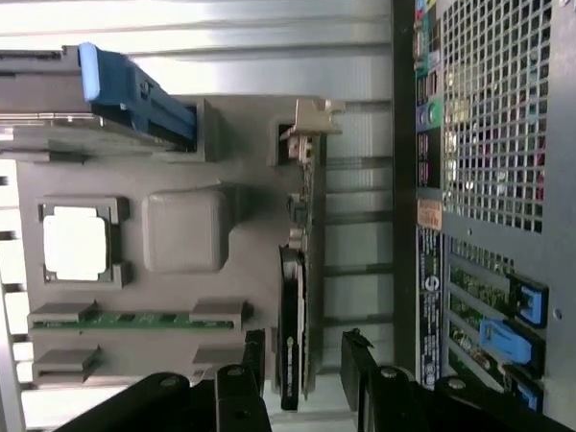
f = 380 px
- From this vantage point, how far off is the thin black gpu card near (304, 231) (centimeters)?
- 20.3 centimeters
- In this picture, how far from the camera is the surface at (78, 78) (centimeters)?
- 11.7 centimeters
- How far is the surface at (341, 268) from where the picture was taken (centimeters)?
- 28.4 centimeters
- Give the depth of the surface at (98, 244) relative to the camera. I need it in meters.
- 0.259 meters
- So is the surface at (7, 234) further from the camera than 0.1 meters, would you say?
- Yep
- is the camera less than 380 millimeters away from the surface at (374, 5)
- Yep
